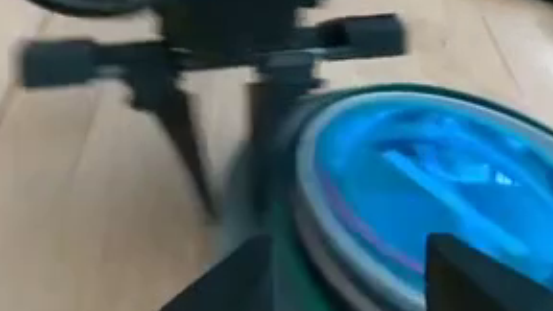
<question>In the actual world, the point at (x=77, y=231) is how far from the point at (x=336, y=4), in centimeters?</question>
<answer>Roughly 33.1 centimeters</answer>
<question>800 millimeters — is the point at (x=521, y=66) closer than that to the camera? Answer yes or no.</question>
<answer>Yes</answer>
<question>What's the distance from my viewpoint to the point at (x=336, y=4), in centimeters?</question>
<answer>Roughly 54.4 centimeters</answer>
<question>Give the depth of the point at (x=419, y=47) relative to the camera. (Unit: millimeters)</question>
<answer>Roughly 530 millimeters</answer>
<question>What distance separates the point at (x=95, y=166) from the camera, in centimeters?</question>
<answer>Roughly 33.4 centimeters</answer>
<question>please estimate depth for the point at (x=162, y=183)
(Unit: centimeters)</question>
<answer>Roughly 33.8 centimeters</answer>
